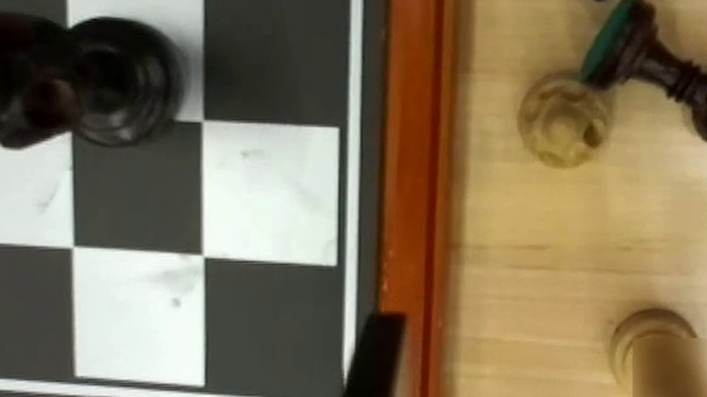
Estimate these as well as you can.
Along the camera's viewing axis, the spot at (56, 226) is 29.9 centimeters out.
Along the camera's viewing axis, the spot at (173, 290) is 29.2 centimeters out.
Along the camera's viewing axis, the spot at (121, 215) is 29.3 centimeters out.
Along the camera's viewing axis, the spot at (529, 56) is 27.4 centimeters out.
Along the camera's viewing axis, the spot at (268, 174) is 28.2 centimeters out.
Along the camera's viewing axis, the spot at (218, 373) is 29.1 centimeters out.
